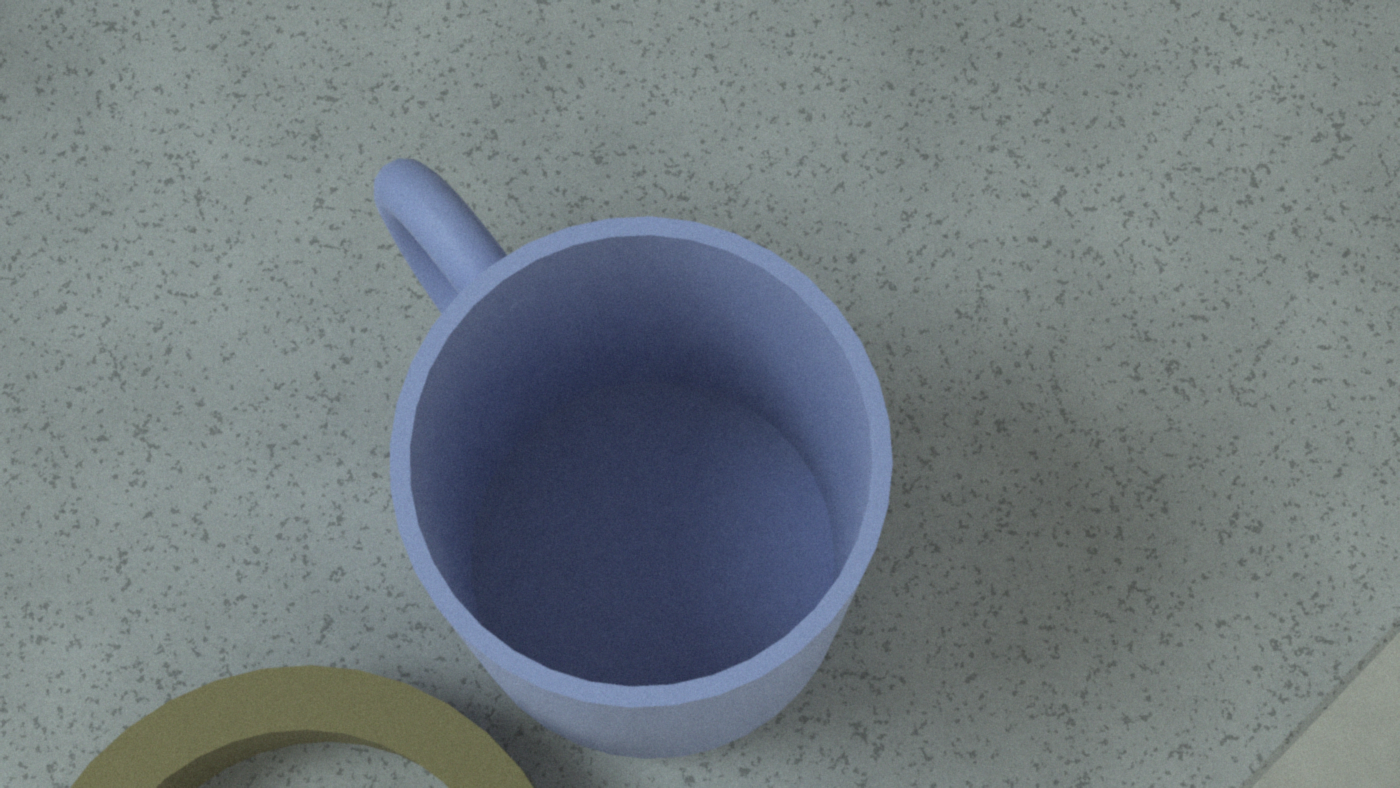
the mug at (632, 467) camera range: 40cm
pixel (857, 90) camera range: 43cm
pixel (636, 27) camera range: 43cm
pixel (667, 457) camera range: 40cm
pixel (1288, 273) camera range: 42cm
pixel (476, 134) camera range: 42cm
Distance (pixel (350, 670), pixel (636, 27)): 15cm
